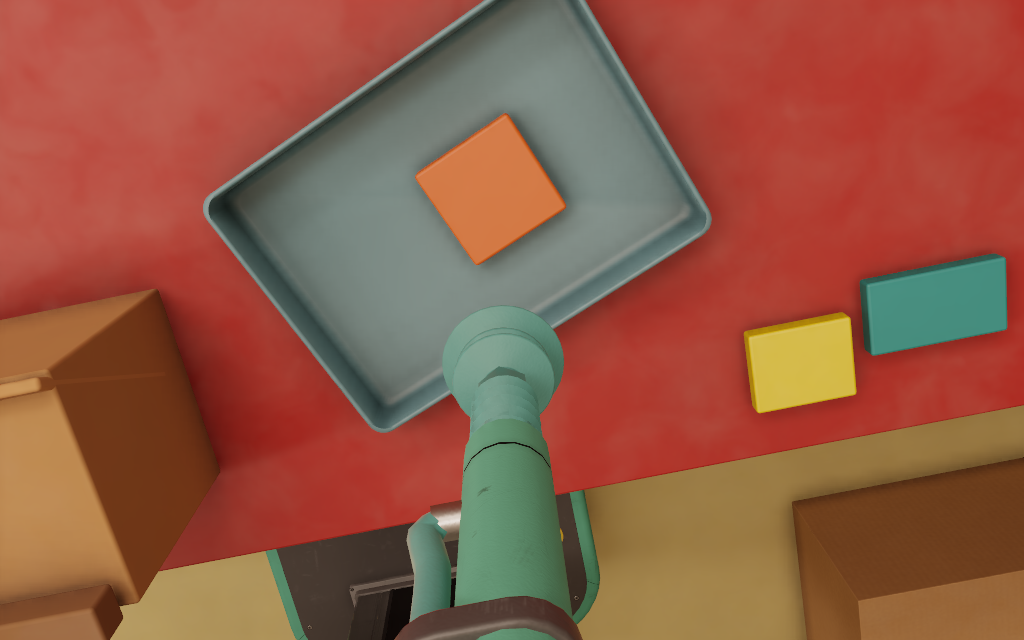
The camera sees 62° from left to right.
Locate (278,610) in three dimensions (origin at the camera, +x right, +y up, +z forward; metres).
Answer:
(-0.446, -0.554, 1.630)

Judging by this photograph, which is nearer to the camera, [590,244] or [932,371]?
[590,244]

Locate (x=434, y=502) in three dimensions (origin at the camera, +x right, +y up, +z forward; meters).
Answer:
(-0.048, -0.114, 0.534)

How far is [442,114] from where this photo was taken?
1.505 feet

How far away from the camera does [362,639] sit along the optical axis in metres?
1.198

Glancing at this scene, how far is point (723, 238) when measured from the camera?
48.7 centimetres

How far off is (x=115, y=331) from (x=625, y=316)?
0.901ft

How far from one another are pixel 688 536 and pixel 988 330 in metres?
1.182

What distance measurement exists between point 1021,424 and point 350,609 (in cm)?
122.8

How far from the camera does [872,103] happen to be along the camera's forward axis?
46.6 cm

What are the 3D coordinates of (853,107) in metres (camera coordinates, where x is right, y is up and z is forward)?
(0.187, 0.116, 0.467)

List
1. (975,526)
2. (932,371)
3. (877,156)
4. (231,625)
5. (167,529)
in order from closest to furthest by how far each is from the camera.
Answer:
(167,529), (877,156), (932,371), (975,526), (231,625)

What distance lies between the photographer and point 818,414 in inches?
20.57

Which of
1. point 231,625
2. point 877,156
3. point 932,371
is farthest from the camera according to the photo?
point 231,625

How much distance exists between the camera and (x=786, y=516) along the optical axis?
1.599 meters

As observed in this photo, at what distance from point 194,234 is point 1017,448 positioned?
1580 mm

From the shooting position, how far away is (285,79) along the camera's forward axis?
45.4 centimetres

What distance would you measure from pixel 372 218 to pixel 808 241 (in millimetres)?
248

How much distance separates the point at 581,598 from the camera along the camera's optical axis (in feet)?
4.375

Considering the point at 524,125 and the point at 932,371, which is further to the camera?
the point at 932,371

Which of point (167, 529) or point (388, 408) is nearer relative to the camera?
point (167, 529)

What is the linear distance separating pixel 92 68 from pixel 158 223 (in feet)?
0.283

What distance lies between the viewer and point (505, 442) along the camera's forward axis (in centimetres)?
16.6
